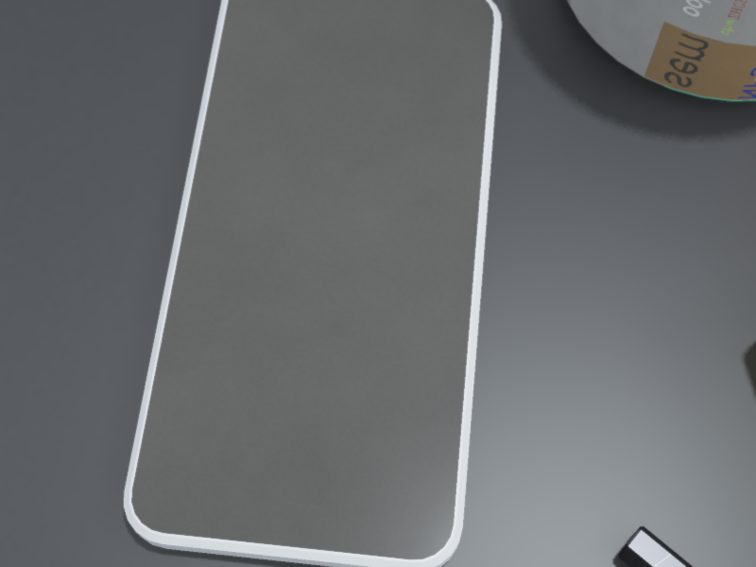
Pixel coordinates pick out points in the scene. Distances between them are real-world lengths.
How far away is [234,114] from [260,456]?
0.288 feet

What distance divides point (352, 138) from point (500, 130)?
0.128ft

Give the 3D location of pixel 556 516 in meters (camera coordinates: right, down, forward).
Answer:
(0.039, 0.051, 0.253)

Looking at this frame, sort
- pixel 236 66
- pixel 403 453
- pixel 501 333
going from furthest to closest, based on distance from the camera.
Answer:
pixel 236 66
pixel 501 333
pixel 403 453

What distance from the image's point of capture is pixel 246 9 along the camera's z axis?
0.979ft

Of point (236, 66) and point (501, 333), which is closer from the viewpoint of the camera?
point (501, 333)

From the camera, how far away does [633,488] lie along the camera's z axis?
0.26m

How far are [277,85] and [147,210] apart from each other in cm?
4.5

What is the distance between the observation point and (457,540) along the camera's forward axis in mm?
244

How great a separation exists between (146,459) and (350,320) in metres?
0.06

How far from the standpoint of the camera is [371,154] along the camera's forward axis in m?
0.28

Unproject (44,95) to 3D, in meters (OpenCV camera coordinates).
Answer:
(-0.086, -0.049, 0.298)

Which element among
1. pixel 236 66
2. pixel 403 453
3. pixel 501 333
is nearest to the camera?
pixel 403 453

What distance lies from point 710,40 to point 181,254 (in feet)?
0.44

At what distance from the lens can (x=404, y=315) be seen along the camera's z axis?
26.4cm

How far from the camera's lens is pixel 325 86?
28.9cm

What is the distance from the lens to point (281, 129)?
0.28 metres

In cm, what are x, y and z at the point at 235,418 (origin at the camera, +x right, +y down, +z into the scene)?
(-3.1, 3.0, 25.4)

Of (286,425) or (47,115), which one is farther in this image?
(47,115)

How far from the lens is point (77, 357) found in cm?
26.8

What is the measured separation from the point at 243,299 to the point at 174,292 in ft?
0.05

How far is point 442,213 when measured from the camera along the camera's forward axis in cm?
27.4
